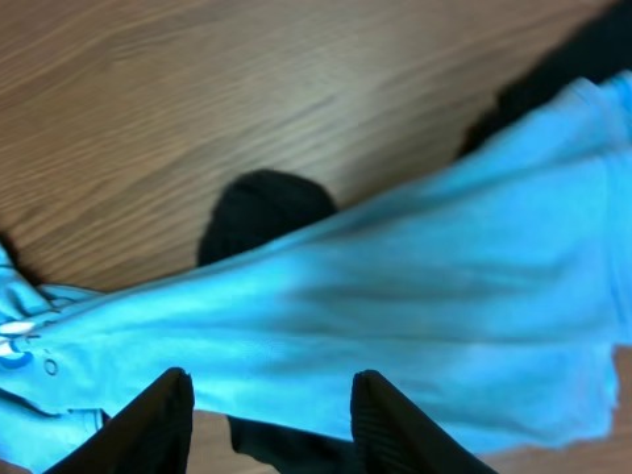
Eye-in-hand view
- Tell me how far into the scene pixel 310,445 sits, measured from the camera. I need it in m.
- Roughly 0.330 m
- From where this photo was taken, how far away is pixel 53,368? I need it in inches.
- Roughly 12.7 in
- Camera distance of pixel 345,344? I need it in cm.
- Roughly 28.9 cm
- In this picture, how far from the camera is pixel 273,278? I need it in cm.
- Roughly 29.3 cm
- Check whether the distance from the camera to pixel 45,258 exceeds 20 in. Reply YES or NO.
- NO
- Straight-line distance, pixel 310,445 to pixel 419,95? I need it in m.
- Roughly 0.273 m
